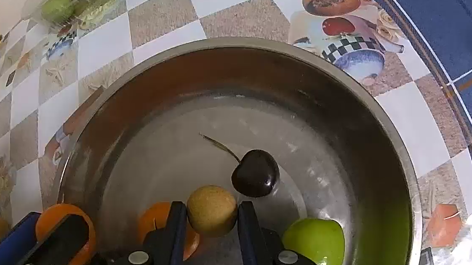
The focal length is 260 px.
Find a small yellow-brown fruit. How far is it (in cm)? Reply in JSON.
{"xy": [211, 210], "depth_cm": 11.8}
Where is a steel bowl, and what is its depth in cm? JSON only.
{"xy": [388, 127], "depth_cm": 11.3}
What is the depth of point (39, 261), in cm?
9.2
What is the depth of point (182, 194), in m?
0.172
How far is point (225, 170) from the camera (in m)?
0.168
